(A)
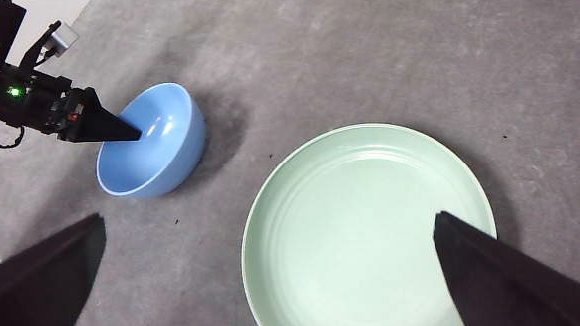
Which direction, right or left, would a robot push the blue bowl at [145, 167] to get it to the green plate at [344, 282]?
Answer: right
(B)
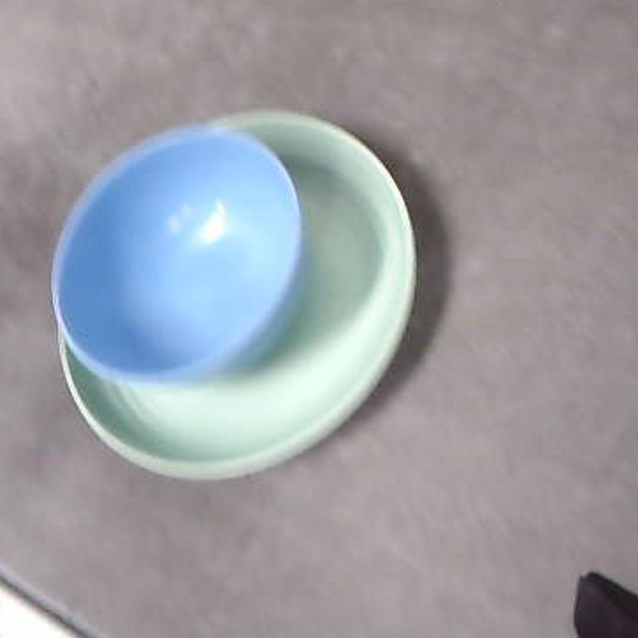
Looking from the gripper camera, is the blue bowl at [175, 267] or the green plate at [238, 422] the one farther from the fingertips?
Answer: blue bowl
